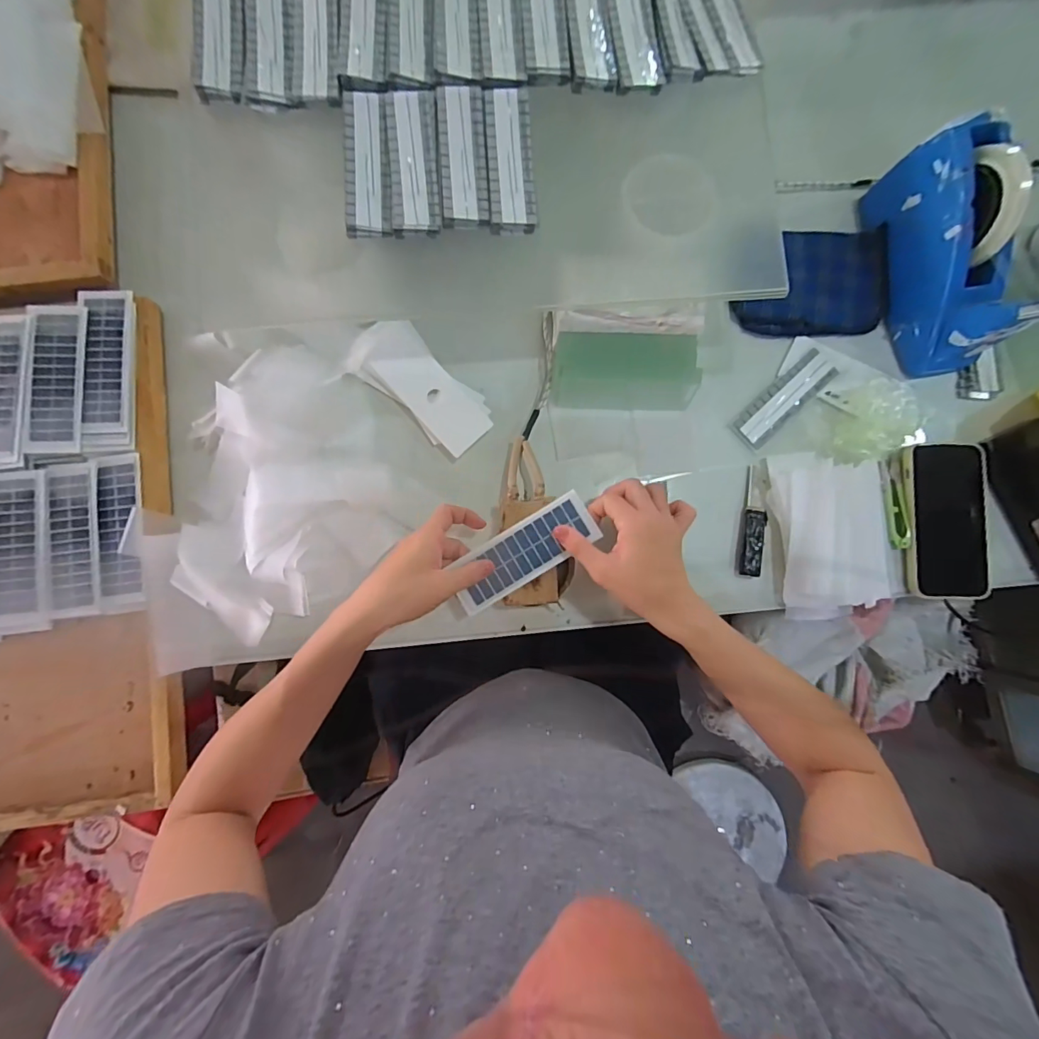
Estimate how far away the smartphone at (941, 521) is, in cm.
48.0
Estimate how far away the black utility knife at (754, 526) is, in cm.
48.1
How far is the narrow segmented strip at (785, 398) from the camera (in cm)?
49.5
